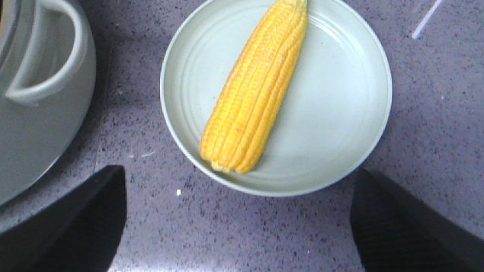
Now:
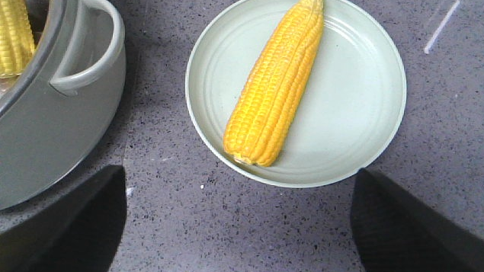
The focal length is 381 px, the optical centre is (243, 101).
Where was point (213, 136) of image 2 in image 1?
[190, 141]
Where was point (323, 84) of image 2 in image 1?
[306, 84]
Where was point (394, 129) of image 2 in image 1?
[378, 133]
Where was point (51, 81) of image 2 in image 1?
[6, 94]
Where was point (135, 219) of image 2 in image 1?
hidden
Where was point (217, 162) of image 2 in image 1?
[195, 167]
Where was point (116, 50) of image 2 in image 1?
[79, 57]
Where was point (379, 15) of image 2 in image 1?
[366, 10]
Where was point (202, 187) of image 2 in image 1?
[179, 192]
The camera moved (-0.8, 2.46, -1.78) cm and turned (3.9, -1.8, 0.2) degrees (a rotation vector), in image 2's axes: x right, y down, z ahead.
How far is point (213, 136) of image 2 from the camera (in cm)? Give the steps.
Match in image 1: (190, 141)
Lens distortion: small
With the camera's turn undone = (190, 141) rotated by (-3.9, 1.8, -0.2) degrees = (202, 167)
Disparity in y = 167 - 136 = 31 px
Pixels from centre = 167 - 101 = 66 px
Depth = (focal length * move down - pixels from centre * move ahead) / disparity = (381 * 2.46 - 66 * (-1.78)) / 31 = (937.26 - (-117.48)) / 31 = 1054.74 / 31 = 34.0 cm
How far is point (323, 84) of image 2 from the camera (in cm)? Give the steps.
Match in image 1: (306, 84)
Lens distortion: small
With the camera's turn undone = (306, 84) rotated by (-3.9, 1.8, -0.2) degrees = (318, 110)
Disparity in y = 110 - 84 = 26 px
Pixels from centre = 110 - 101 = 9 px
Depth = (focal length * move down - pixels from centre * move ahead) / disparity = (381 * 2.46 - 9 * (-1.78)) / 26 = (937.26 - (-16.02)) / 26 = 953.28 / 26 = 36.7 cm
